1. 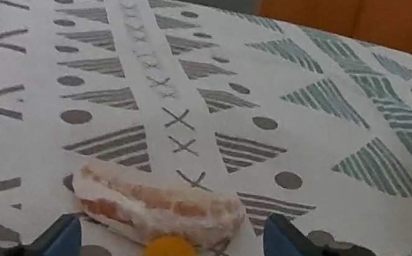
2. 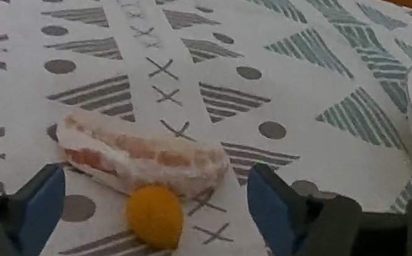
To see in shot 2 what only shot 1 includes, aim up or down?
Up
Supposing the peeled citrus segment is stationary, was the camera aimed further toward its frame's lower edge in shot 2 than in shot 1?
Yes
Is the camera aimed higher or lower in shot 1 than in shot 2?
Higher
